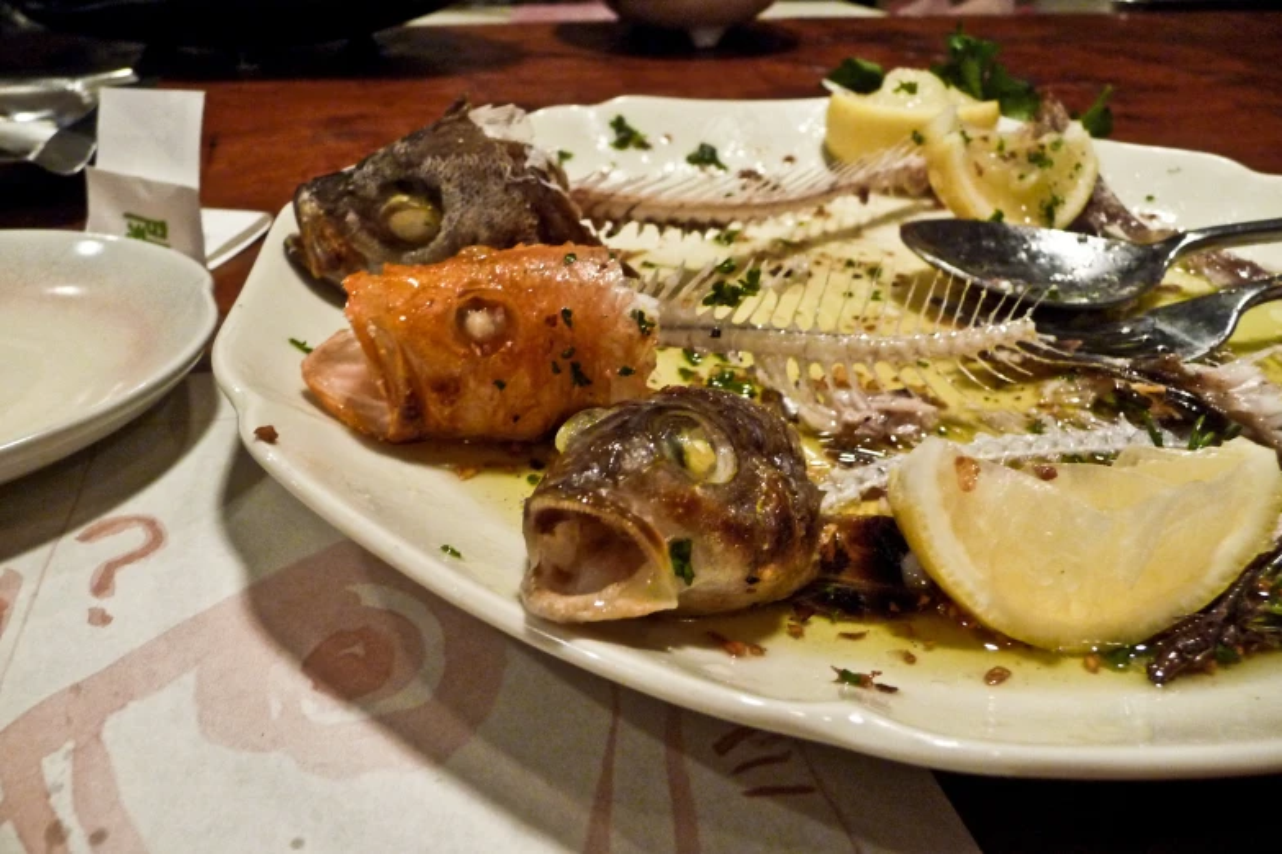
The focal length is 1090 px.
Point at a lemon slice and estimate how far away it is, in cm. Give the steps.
Pixel: (896, 113)
Edge pixels: (826, 130), (996, 102)
Span in pixels = sqrt((996 - 826)^2 + (130 - 102)^2) = 172 px
Physical span ≈ 6.6 cm
Distance = focal length * physical span / span in pixels = 1090 * 6.6 / 172 = 41.8 cm
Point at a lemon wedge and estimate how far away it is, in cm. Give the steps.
Pixel: (1011, 172)
Edge pixels: (927, 161), (1094, 182)
Span in pixels = sqrt((1094 - 927)^2 + (182 - 161)^2) = 168 px
Physical span ≈ 5.9 cm
Distance = focal length * physical span / span in pixels = 1090 * 5.9 / 168 = 38.3 cm
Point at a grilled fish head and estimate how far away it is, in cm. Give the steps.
Pixel: (436, 198)
Edge pixels: (285, 244), (564, 172)
Span in pixels = sqrt((564 - 285)^2 + (244 - 172)^2) = 288 px
Physical span ≈ 7.9 cm
Distance = focal length * physical span / span in pixels = 1090 * 7.9 / 288 = 29.9 cm
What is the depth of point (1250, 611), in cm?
22.2
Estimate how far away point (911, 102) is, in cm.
42.6
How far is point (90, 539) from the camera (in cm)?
25.2
